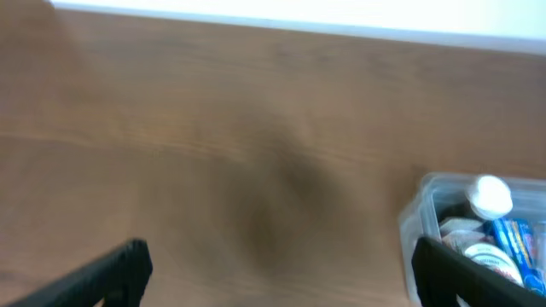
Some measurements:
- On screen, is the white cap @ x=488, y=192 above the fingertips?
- yes
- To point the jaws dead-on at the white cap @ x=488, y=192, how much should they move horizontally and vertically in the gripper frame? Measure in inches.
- 8.4 in to the right; 3.2 in down
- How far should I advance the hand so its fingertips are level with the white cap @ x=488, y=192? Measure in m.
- approximately 0.158 m
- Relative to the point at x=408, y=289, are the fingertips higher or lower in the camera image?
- higher
